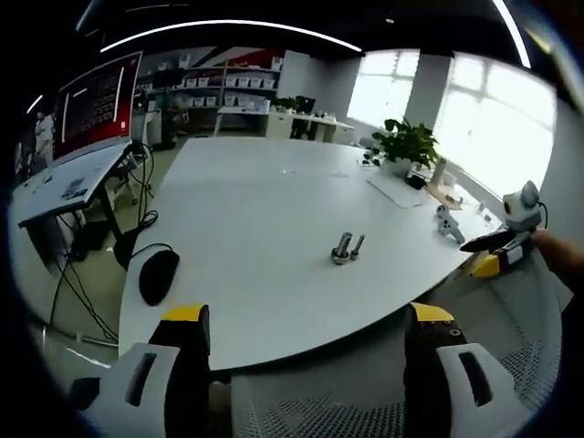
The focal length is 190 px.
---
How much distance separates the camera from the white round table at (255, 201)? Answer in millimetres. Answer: 519
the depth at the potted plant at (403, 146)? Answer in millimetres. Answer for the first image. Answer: 920
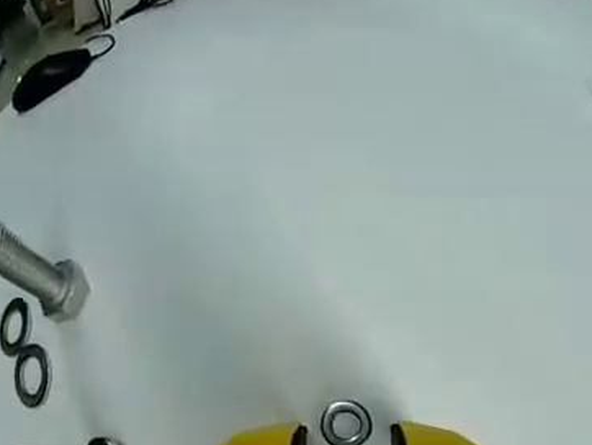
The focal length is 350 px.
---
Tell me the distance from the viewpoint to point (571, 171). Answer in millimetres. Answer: 166
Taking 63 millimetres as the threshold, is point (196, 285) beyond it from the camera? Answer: Yes.
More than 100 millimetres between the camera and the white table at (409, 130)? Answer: Yes.
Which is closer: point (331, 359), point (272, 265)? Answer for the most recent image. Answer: point (331, 359)
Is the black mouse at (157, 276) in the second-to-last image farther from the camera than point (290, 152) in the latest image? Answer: Yes.
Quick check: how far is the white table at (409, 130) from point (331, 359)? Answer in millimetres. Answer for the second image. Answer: 136
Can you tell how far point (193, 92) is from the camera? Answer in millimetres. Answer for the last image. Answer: 237
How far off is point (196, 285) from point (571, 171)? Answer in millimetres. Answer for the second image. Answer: 227
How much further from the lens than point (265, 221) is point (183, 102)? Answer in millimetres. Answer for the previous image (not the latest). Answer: 3296
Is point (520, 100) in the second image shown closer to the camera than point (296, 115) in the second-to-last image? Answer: Yes.
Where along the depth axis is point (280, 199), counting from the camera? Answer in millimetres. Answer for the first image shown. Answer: 552
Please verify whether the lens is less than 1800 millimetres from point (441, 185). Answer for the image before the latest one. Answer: Yes.
